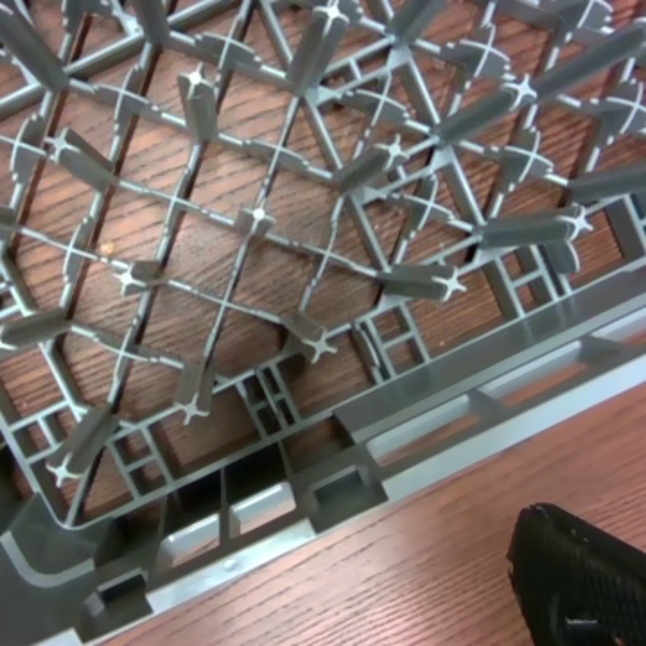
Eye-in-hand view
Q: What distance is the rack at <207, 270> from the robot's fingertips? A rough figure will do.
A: Close to 8in.
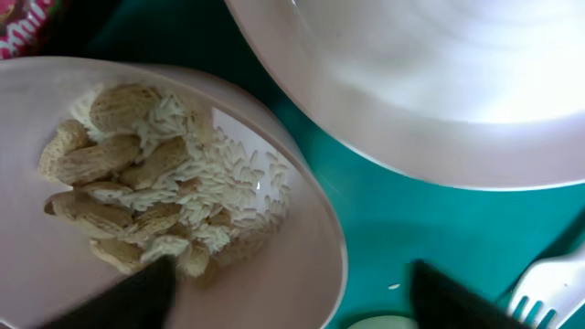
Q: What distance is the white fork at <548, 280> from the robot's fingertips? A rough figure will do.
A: Close to 5in.
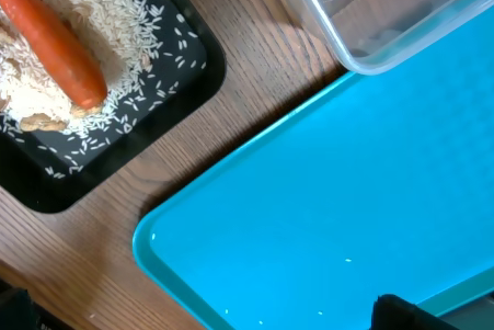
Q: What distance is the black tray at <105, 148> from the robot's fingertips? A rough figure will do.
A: Close to 9in.
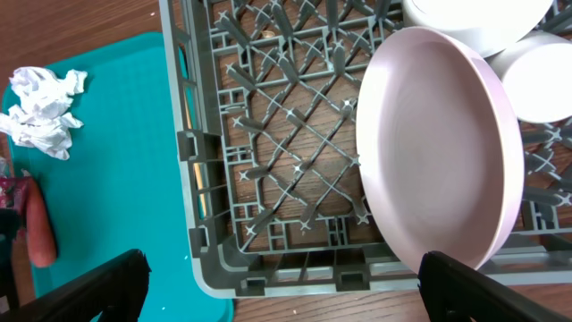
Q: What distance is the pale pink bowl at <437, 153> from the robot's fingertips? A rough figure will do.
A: Close to 7in.
